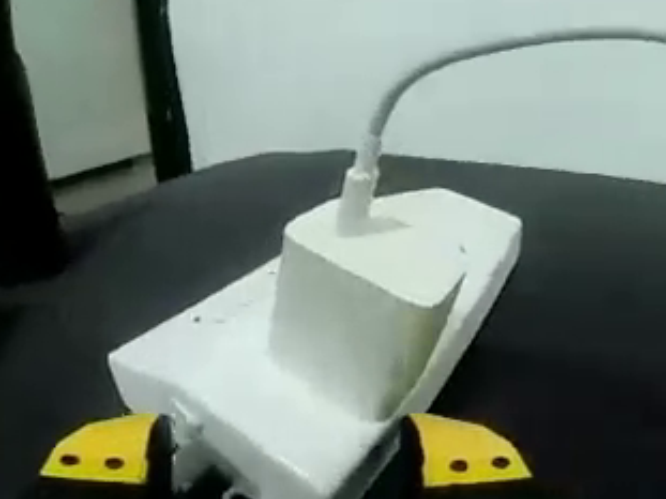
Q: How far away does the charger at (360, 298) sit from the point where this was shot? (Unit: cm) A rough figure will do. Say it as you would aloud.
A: Eleven centimetres
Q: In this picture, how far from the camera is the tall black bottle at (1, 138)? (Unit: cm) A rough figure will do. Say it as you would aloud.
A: Twenty-four centimetres
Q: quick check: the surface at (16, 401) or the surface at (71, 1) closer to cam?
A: The surface at (16, 401)
